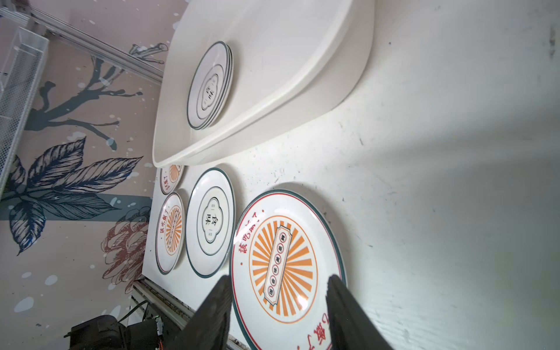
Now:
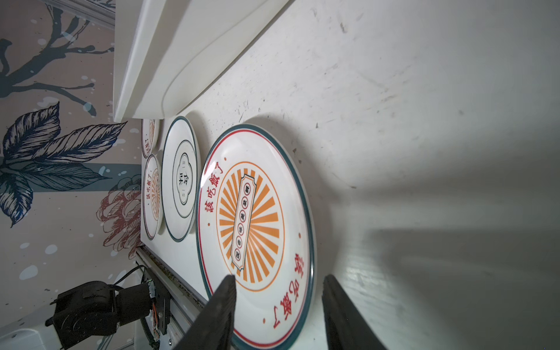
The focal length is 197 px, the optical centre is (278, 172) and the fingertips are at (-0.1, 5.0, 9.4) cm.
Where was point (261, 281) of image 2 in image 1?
[295, 314]
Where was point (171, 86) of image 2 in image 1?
[214, 146]
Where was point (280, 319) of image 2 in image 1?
[314, 344]
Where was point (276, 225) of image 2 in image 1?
[310, 269]
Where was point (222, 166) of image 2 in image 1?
[259, 216]
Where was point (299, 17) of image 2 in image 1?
[329, 125]
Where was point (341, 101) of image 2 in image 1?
[360, 187]
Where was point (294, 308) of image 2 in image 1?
[327, 334]
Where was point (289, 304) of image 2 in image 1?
[323, 331]
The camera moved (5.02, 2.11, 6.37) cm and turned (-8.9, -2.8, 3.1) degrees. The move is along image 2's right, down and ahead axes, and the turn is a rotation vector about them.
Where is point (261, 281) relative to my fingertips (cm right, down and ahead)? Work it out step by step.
Match in image 1: (295, 314)
Lens distortion: small
Without the rotation = (295, 314) rotated by (8.9, 2.8, -3.1) degrees = (309, 271)
Disparity in x = 309 - 261 = 48 px
Pixels from centre = 309 - 278 = 31 px
Depth = (focal length · move right - pixels from centre · move ahead) / disparity = (197 · 5.02 - 31 · 6.37) / 48 = (988.94 - 197.47) / 48 = 791.47 / 48 = 16.5 cm
Right of the camera ≈ -1.4 cm
Down from the camera ≈ 8.6 cm
From the fingertips = (right, down, depth) - fingertips = (-1.4, 8.6, 16.5) - (-0.1, 5.0, 9.4) = (-1.3, 3.6, 7.1) cm
Between the fingers? no
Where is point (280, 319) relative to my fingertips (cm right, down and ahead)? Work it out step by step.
Match in image 1: (314, 344)
Lens distortion: small
Without the rotation = (314, 344) rotated by (8.9, 2.8, -3.1) degrees = (327, 295)
Disparity in x = 327 - 280 = 47 px
Pixels from centre = 327 - 278 = 49 px
Depth = (focal length · move right - pixels from centre · move ahead) / disparity = (197 · 5.02 - 49 · 6.37) / 47 = (988.94 - 312.13) / 47 = 676.81 / 47 = 14.4 cm
Right of the camera ≈ 0.1 cm
Down from the camera ≈ 10.1 cm
From the fingertips = (right, down, depth) - fingertips = (0.1, 10.1, 14.4) - (-0.1, 5.0, 9.4) = (0.2, 5.1, 5.0) cm
Between the fingers? no
